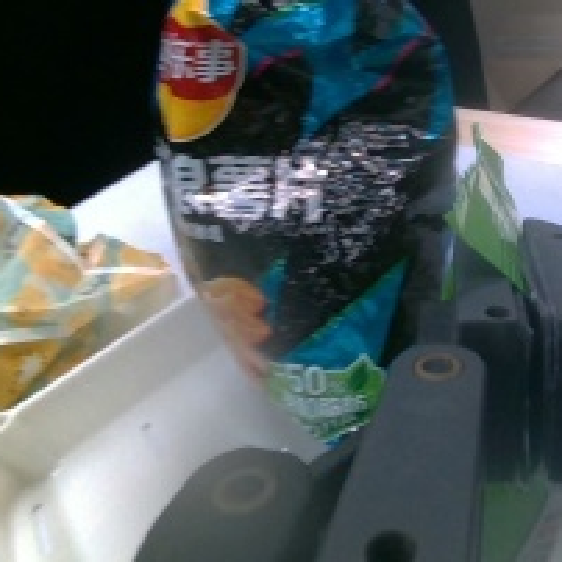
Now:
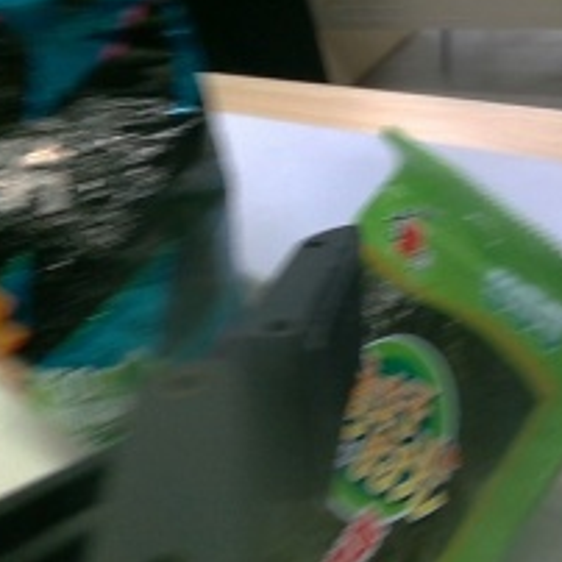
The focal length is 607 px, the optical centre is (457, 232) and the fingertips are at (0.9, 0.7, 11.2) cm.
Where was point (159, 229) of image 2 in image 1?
[399, 245]
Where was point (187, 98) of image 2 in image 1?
[440, 126]
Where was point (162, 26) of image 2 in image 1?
[430, 60]
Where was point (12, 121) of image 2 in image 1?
[288, 140]
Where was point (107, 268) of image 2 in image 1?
[350, 276]
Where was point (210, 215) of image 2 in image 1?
[442, 236]
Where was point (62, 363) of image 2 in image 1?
[304, 357]
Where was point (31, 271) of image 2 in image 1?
[286, 273]
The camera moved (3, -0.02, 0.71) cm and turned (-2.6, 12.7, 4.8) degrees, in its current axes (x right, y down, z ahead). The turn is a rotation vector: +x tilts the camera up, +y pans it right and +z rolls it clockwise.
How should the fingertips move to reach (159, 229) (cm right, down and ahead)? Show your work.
In image 1: (399, 245)
Lens distortion: small
With the camera's turn undone = (399, 245) rotated by (2.6, -12.7, -4.8) degrees = (258, 228)
Parallax in x = 258 - 159 = 99 px
Pixels from centre = 258 - 457 = -199 px
Depth = (focal length × move right - pixels from centre × move ahead) / parallax = (607 × 3 - (-199) × 0.71) / 99 = (1821 - (-141.29)) / 99 = 1962.29 / 99 = 19.8 cm
Right of the camera = (x - centre x) × depth / focal length = (159 - 457) × 19.8 / 607 = -9.7 cm
Down from the camera = (y - centre y) × depth / focal length = (229 - 232) × 19.8 / 607 = -0.1 cm
From the fingertips = (right, down, depth) - fingertips = (-9.7, -0.1, 19.8) - (0.9, 0.7, 11.2) = (-10.6, -0.8, 8.6) cm
Between the fingers? no
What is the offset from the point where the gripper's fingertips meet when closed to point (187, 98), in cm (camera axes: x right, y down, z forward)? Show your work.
In image 1: (440, 126)
Lens distortion: small
With the camera's turn undone = (440, 126) rotated by (2.6, -12.7, -4.8) degrees = (291, 101)
Parallax in x = 291 - 187 = 104 px
Pixels from centre = 291 - 457 = -166 px
Depth = (focal length × move right - pixels from centre × move ahead) / parallax = (607 × 3 - (-166) × 0.71) / 104 = (1821 - (-117.86)) / 104 = 1938.86 / 104 = 18.6 cm
Right of the camera = (x - centre x) × depth / focal length = (187 - 457) × 18.6 / 607 = -8.3 cm
Down from the camera = (y - centre y) × depth / focal length = (98 - 232) × 18.6 / 607 = -4.1 cm
From the fingertips = (right, down, depth) - fingertips = (-8.3, -4.1, 18.6) - (0.9, 0.7, 11.2) = (-9.2, -4.8, 7.4) cm
Between the fingers? no
